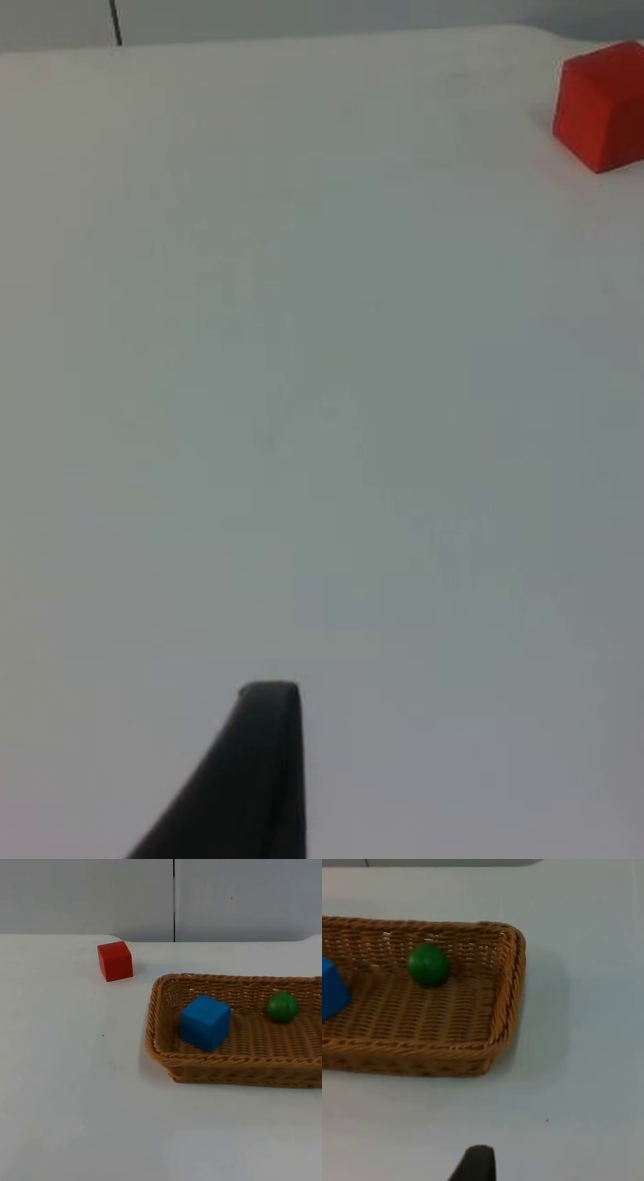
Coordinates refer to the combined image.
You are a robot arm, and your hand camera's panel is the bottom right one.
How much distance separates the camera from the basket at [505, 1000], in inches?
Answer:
17.9in
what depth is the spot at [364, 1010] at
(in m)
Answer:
0.535m
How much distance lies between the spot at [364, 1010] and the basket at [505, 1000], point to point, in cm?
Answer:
16.5cm
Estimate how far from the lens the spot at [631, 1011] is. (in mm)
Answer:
515mm
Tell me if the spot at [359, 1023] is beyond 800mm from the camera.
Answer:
no
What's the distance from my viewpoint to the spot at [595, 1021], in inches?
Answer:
20.1in
